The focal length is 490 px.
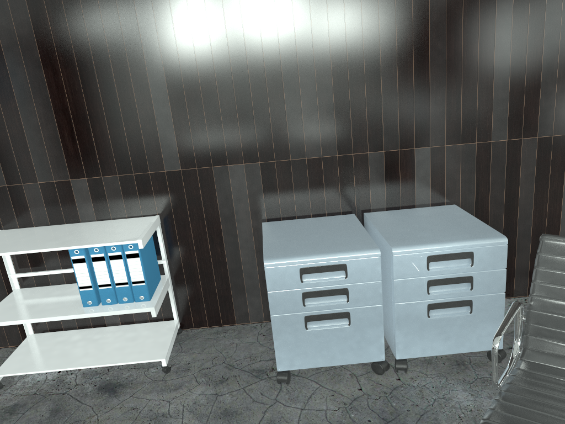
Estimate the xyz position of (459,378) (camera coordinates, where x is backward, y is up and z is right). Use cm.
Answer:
(-208, -71, 75)

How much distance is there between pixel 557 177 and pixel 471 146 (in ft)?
1.62

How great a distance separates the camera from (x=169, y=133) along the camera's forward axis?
7.65ft

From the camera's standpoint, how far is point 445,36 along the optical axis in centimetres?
228

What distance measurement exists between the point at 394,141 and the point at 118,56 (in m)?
1.35

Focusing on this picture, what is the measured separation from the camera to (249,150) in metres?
2.37

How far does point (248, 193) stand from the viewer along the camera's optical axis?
2.44 meters

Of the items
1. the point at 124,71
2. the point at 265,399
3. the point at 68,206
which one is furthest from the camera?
the point at 68,206

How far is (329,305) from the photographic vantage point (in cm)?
202

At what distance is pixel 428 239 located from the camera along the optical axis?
2014 mm

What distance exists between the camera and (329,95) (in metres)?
2.32

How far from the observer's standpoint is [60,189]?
2.38 metres

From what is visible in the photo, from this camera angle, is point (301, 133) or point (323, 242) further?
point (301, 133)

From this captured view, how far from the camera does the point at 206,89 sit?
2.29m

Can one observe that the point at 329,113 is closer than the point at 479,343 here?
No

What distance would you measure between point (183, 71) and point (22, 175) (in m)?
0.93

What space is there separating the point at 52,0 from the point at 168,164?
863 millimetres

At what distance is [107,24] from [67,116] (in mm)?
461

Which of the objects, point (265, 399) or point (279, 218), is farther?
point (279, 218)

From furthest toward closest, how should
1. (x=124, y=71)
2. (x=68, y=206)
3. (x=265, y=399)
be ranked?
(x=68, y=206) → (x=124, y=71) → (x=265, y=399)

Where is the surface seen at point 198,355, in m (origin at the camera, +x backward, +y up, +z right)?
(-2.42, -0.71, -0.41)

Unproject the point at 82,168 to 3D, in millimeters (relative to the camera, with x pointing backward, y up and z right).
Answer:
(-2361, 209, -965)

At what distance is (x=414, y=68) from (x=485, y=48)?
35cm
